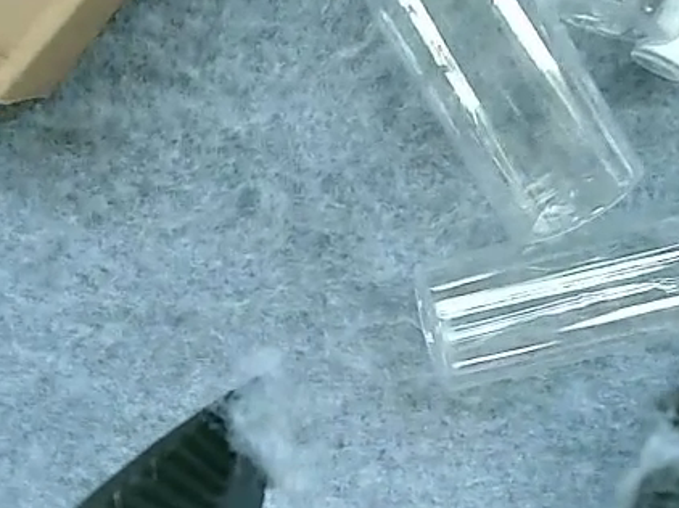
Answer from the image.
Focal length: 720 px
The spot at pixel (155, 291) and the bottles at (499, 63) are 13.2 cm apart.
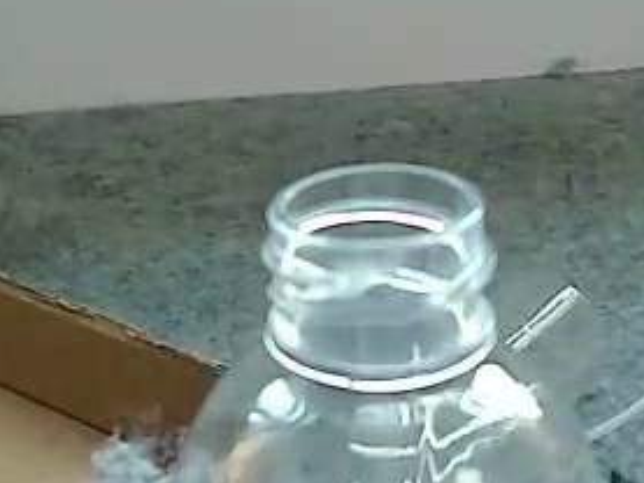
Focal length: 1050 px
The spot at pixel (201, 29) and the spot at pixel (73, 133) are 7.1 cm apart.
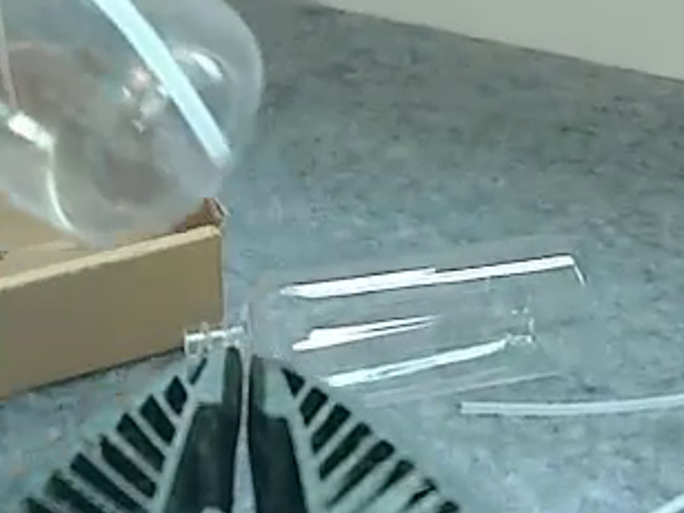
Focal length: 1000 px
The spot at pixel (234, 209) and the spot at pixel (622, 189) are 14.6 cm apart.
